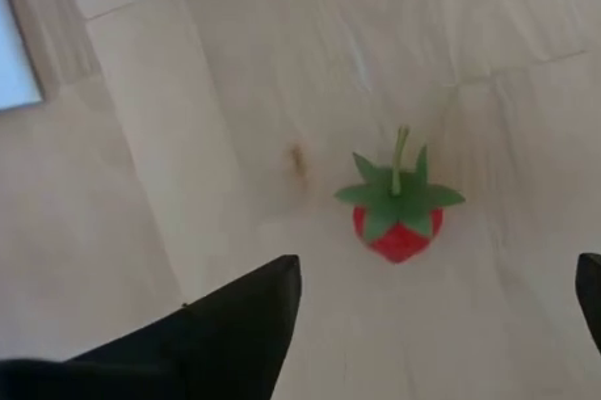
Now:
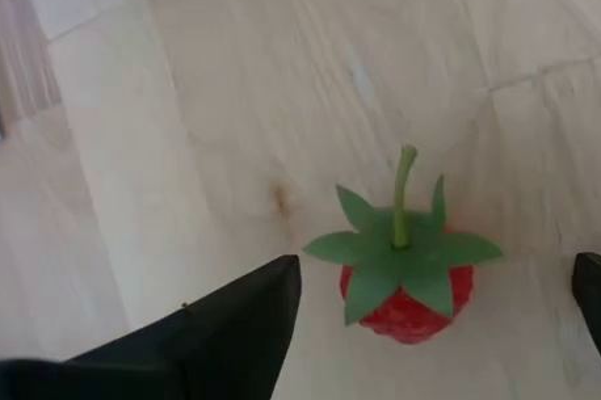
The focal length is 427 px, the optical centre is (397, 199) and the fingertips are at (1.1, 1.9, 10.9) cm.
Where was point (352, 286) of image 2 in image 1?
[368, 220]
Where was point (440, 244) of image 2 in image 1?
[423, 193]
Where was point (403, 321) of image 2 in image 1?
[398, 245]
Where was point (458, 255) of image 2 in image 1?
[435, 201]
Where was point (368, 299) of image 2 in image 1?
[375, 230]
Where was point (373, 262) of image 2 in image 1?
[378, 206]
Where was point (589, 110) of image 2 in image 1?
[524, 104]
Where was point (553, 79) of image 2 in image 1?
[501, 81]
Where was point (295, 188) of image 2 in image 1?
[309, 149]
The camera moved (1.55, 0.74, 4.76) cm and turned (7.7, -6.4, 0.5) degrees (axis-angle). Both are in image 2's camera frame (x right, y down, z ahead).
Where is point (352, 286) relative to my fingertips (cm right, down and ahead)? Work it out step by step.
In image 1: (368, 220)
Lens distortion: small
With the camera's turn undone = (368, 220) rotated by (-7.7, 6.4, -0.5) degrees = (416, 278)
Disparity in x = 416 − 352 = 64 px
Pixels from centre = 416 − 397 = 19 px
Depth = (focal length × move right − pixels from centre × move ahead) / disparity = (427 × 1.55 − 19 × 4.76) / 64 = (661.85 − 90.44) / 64 = 571.41 / 64 = 8.9 cm
Right of the camera = (x − centre x) × depth / focal length = (352 − 397) × 8.9 / 427 = -0.9 cm
Down from the camera = (y − centre y) × depth / focal length = (286 − 199) × 8.9 / 427 = 1.8 cm
From the fingertips = (right, down, depth) − fingertips = (-0.9, 1.8, 8.9) − (1.1, 1.9, 10.9) = (-2.0, -0.1, -2.0) cm
Would closing now pinch that exact spot? maybe
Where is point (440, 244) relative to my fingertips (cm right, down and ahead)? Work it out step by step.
In image 1: (423, 193)
Lens distortion: small
With the camera's turn undone = (423, 193) rotated by (-7.7, 6.4, -0.5) degrees = (472, 251)
Disparity in x = 472 − 440 = 32 px
Pixels from centre = 472 − 397 = 75 px
Depth = (focal length × move right − pixels from centre × move ahead) / disparity = (427 × 1.55 − 75 × 4.76) / 32 = (661.85 − 357) / 32 = 304.85 / 32 = 9.5 cm
Right of the camera = (x − centre x) × depth / focal length = (440 − 397) × 9.5 / 427 = 1.0 cm
Down from the camera = (y − centre y) × depth / focal length = (244 − 199) × 9.5 / 427 = 1.0 cm
From the fingertips = (right, down, depth) − fingertips = (1.0, 1.0, 9.5) − (1.1, 1.9, 10.9) = (-0.1, -0.9, -1.4) cm
Would closing now pinch that exact spot? maybe
